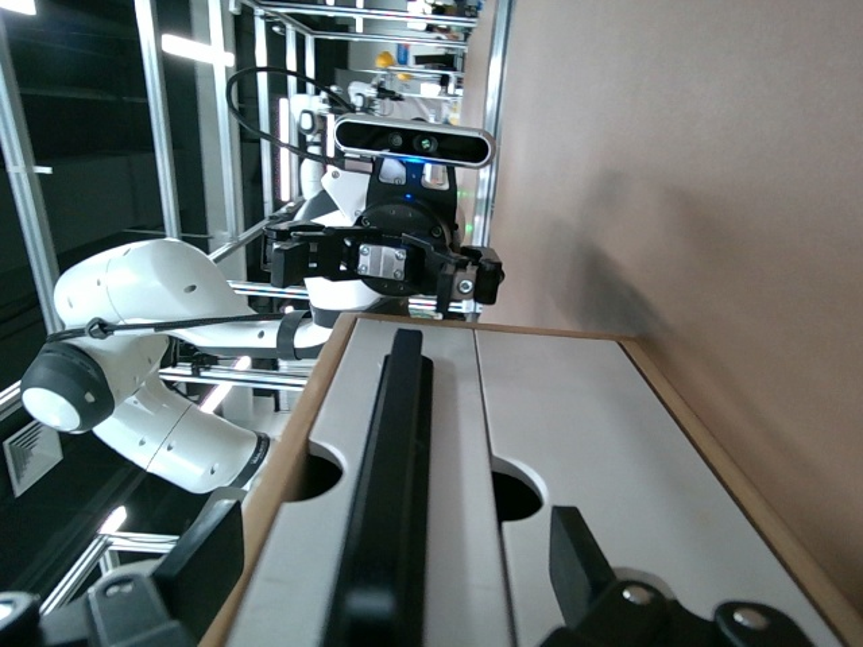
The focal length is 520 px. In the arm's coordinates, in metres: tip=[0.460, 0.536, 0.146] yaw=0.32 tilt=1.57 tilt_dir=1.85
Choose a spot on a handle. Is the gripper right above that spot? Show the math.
Handle: pixel (384, 473)
Where the gripper would land: (411, 516)
Error right in the image ~ 0.009 m (measured in the arm's xy plane; from this camera angle, the point appears left of the landing spot)
Error up in the image ~ 0.009 m
Image right, in the arm's axes = (cos(yaw), sin(yaw)) = (cos(0.32), sin(0.32)) = (0.949, 0.315)
Image up, in the arm's axes = (-sin(yaw), cos(yaw)) = (-0.315, 0.949)
Move = error right * image right + error up * image up = 0.009 * (0.949, 0.315) + 0.009 * (-0.315, 0.949) = (0.006, 0.011) m
New position = tip + move = (0.460, 0.536) + (0.006, 0.011) = (0.466, 0.547) m
Length of the move = sqrt(0.006**2 + 0.011**2) = 0.013 m
Lined up (within 0.02 m)? 0.013 < 0.02, so yes
